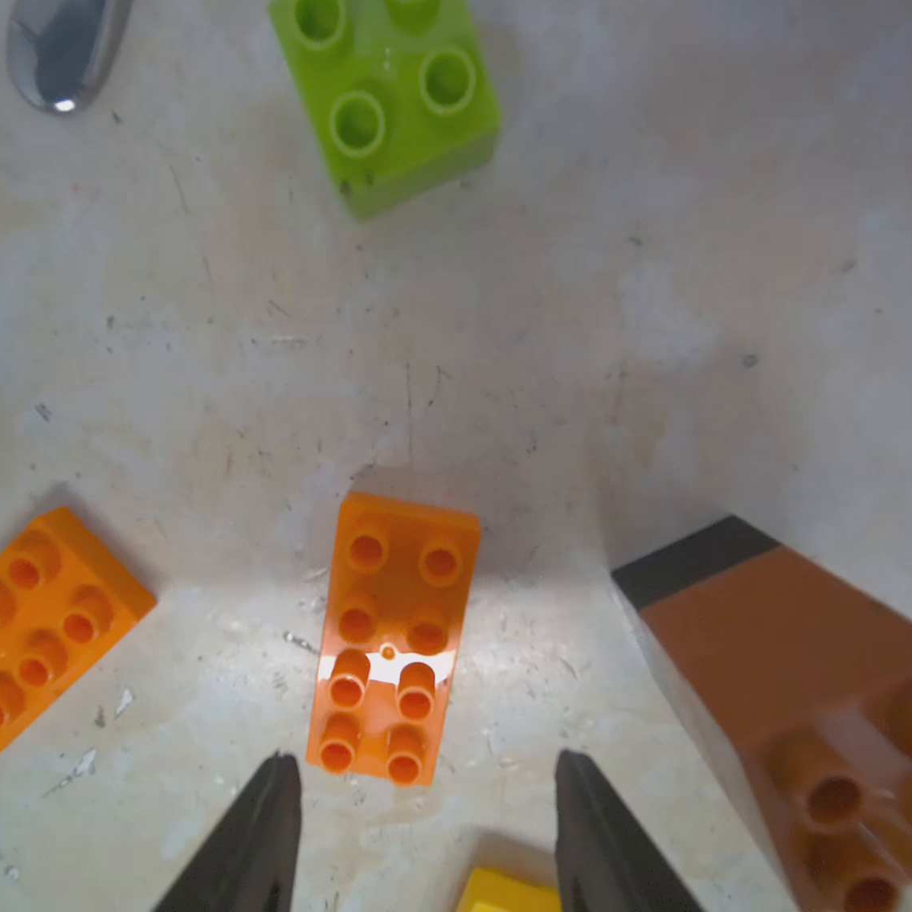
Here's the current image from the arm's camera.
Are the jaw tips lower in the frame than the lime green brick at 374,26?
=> yes
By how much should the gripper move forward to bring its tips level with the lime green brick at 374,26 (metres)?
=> 0.051 metres
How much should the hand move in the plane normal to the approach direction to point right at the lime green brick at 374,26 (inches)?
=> left 0.4 inches; up 4.3 inches
